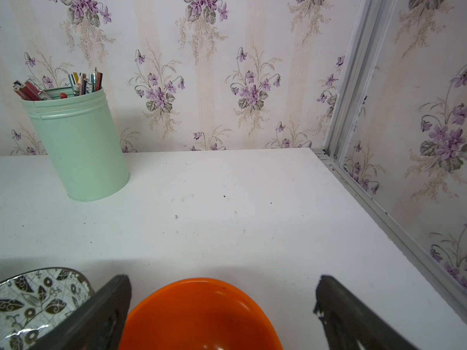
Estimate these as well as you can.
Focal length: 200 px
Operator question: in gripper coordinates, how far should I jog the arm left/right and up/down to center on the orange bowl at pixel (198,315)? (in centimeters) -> 1.7 cm to the left; 7.6 cm down
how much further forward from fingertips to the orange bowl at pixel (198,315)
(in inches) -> 1.2 in
